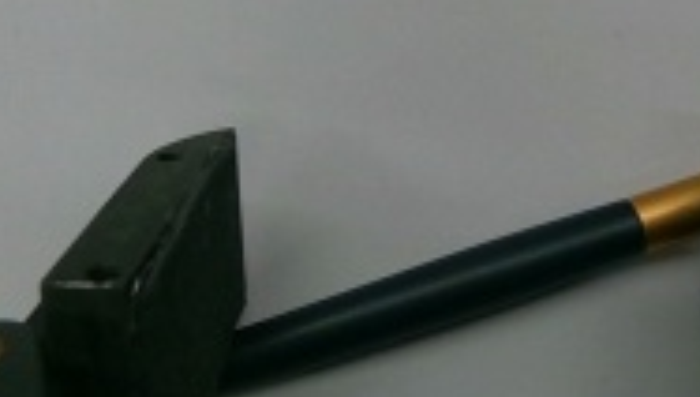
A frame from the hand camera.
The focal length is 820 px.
**Looking at this photo, what's the depth of the point at (454, 372) in centimetres?**
about 10.0 centimetres

**I want to know how far the slim dark pen at (439, 279) is from the camera. Report lengths in centimetres.**
about 10.1 centimetres

**Is distance camera to the point at (16, 61) smaller than 30 centimetres?**
yes

**In this picture, how far from the camera is the point at (125, 88) in centimetres?**
about 11.8 centimetres

**the depth at the point at (559, 65) in centimetres?**
about 11.5 centimetres

**Please tell me the depth of the point at (469, 286) as seen from the camera. Report lengths in centimetres.**
about 10.1 centimetres

**Using depth, how far is the point at (454, 372) from the point at (125, 88) in centimetres?**
about 6.1 centimetres

